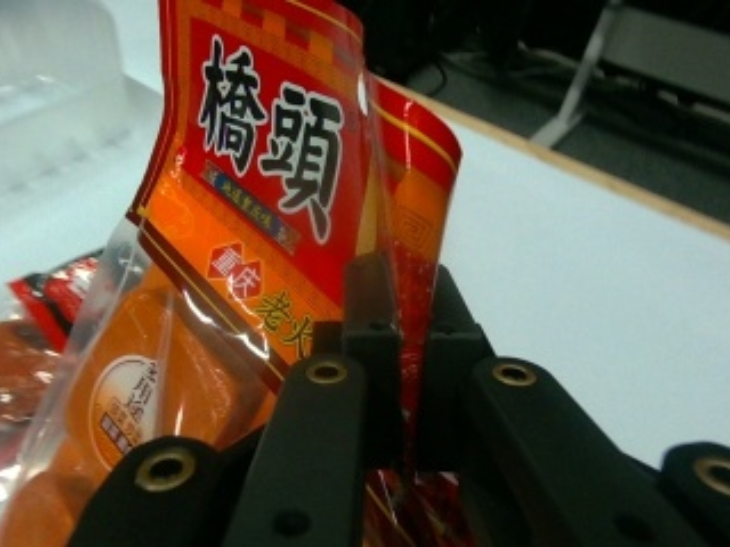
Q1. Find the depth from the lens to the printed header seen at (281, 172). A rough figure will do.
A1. 12 centimetres

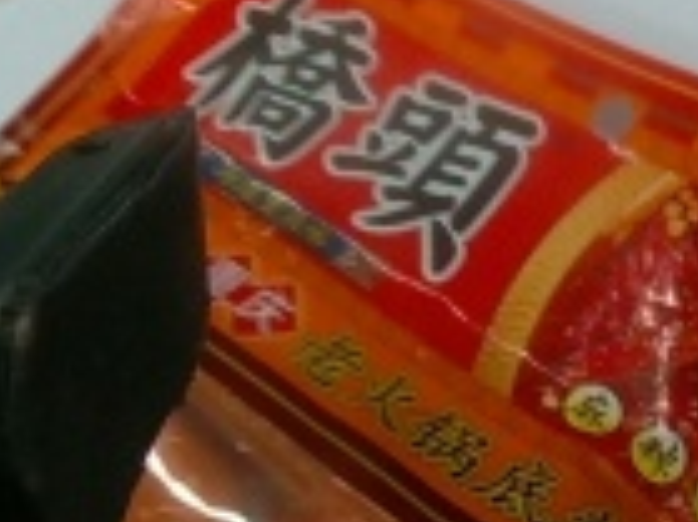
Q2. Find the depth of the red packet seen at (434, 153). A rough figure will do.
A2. 19 centimetres

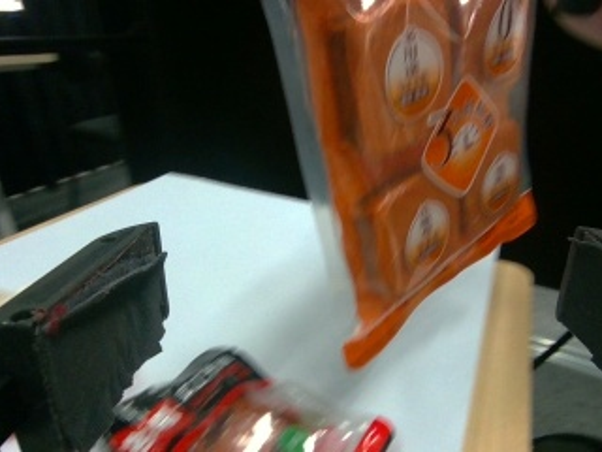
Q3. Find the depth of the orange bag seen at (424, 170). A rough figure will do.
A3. 22 centimetres

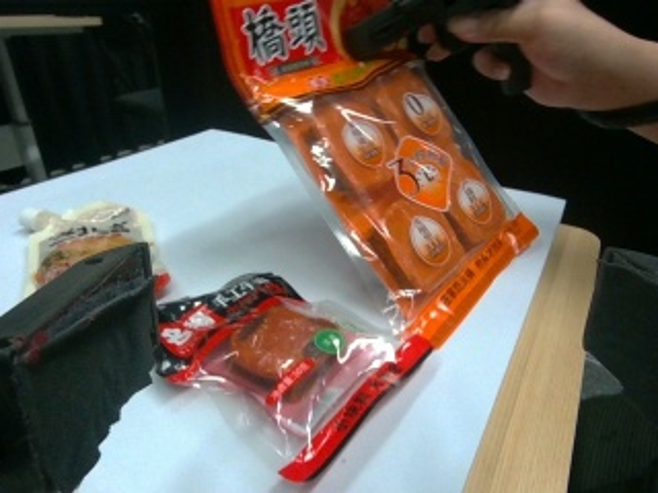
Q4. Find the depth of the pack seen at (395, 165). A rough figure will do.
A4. 32 centimetres

